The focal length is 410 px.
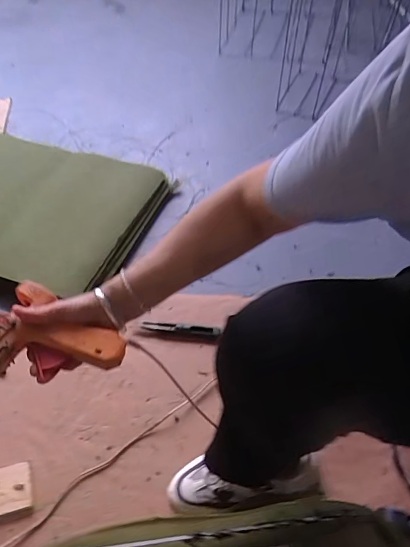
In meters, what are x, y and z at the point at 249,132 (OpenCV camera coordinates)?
(0.145, -0.464, 1.486)

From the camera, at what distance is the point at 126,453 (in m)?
0.712

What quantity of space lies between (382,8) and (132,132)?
1.006 meters

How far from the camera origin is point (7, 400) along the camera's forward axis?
77.3cm

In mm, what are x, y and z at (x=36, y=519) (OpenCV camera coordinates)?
(-287, 416, 638)

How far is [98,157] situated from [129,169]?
96mm

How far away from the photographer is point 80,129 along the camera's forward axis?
137.1cm

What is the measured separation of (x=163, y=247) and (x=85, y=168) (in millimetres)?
706

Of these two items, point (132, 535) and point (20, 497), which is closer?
point (132, 535)

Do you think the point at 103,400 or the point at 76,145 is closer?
the point at 103,400

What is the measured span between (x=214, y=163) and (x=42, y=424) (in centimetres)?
87.2

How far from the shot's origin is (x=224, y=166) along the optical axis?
4.137 feet

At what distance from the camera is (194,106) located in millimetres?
1492

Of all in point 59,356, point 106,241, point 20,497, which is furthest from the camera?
point 106,241

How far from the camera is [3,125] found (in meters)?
1.382

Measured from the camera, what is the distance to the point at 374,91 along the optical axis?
0.948ft

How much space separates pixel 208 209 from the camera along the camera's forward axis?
18.59 inches

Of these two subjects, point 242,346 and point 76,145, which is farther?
point 76,145

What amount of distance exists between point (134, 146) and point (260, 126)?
457 mm

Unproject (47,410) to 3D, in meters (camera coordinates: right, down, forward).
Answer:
(-0.309, 0.269, 0.765)

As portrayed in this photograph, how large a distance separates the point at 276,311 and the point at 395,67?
0.664 ft

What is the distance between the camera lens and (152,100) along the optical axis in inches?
58.72

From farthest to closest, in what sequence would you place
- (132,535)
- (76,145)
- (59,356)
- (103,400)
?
(76,145)
(103,400)
(59,356)
(132,535)
